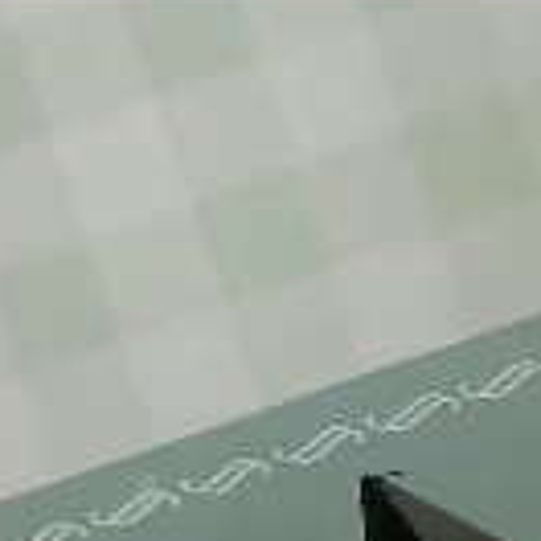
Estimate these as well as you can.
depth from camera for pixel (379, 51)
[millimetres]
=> 348 mm
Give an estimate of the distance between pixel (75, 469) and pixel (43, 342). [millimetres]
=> 46 mm
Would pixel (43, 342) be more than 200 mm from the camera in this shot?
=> yes
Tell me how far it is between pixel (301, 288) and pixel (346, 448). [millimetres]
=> 58 mm
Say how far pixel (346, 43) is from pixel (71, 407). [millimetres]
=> 156 mm
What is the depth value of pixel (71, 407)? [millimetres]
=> 334 mm
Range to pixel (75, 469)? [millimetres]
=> 333 mm
